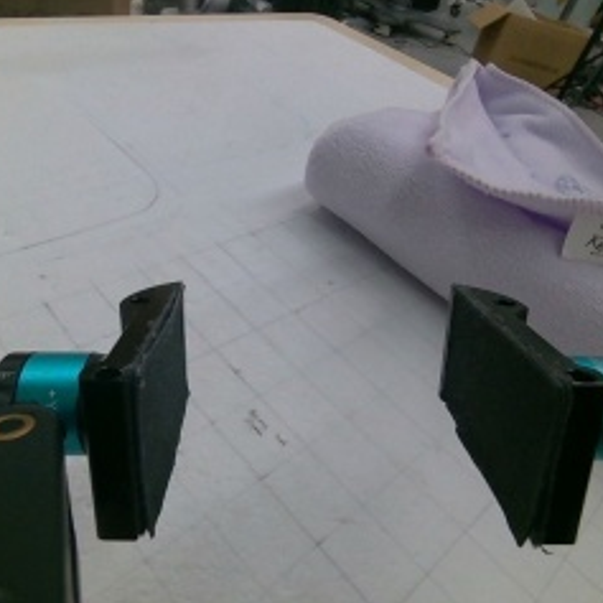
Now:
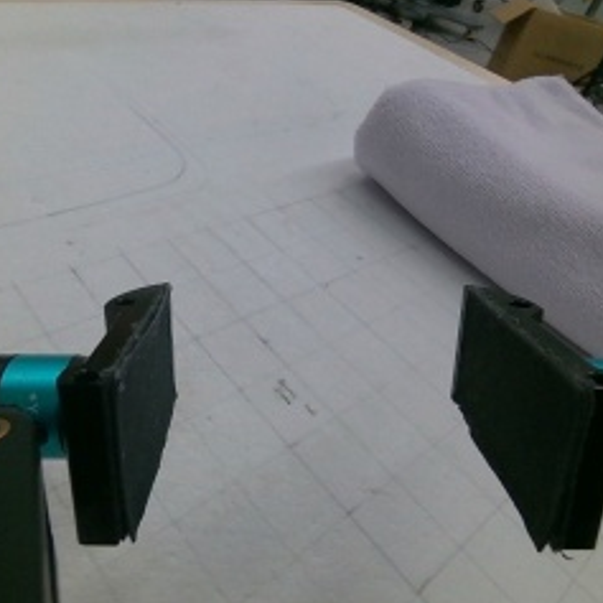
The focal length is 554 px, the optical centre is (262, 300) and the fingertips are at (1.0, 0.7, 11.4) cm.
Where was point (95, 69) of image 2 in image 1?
[68, 94]
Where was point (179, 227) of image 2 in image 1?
[152, 257]
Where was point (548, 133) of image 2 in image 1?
[521, 140]
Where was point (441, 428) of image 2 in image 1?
[409, 454]
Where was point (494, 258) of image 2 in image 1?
[459, 278]
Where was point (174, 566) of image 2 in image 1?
out of view
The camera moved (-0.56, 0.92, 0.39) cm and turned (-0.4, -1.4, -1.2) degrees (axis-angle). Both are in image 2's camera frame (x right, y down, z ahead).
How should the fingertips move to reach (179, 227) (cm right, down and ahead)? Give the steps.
Match in image 1: (152, 257)
Lens distortion: small
With the camera's turn undone = (152, 257) rotated by (0.4, 1.4, 1.2) degrees = (167, 251)
Disparity in y = 251 − 227 = 24 px
Pixels from centre = 251 − 300 = -49 px
Depth = (focal length × move down − pixels from centre × move ahead) / disparity = (554 × 0.92 − (-49) × 0.39) / 24 = (509.68 − (-19.11)) / 24 = 528.79 / 24 = 22.0 cm
Right of the camera = (x − centre x) × depth / focal length = (179 − 262) × 22.0 / 554 = -3.3 cm
Down from the camera = (y − centre y) × depth / focal length = (227 − 300) × 22.0 / 554 = -2.9 cm
From the fingertips = (right, down, depth) − fingertips = (-3.3, -2.9, 22.0) − (1.0, 0.7, 11.4) = (-4.3, -3.6, 10.6) cm
Would the fingertips close on that exact spot? no
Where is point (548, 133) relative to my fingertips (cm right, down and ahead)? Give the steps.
Match in image 1: (521, 140)
Lens distortion: small
With the camera's turn undone = (521, 140) rotated by (0.4, 1.4, 1.2) degrees = (542, 140)
Disparity in y = 140 − 133 = 7 px, too small to triangulate
Depth ≈ 27.0 cm
Right of the camera = (x − centre x) × depth / focal length = (548 − 262) × 27.0 / 554 = 13.9 cm
Down from the camera = (y − centre y) × depth / focal length = (133 − 300) × 27.0 / 554 = -8.1 cm
From the fingertips = (right, down, depth) − fingertips = (13.9, -8.1, 27.0) − (1.0, 0.7, 11.4) = (12.9, -8.8, 15.6) cm
Would the fingertips close on that exact spot? no
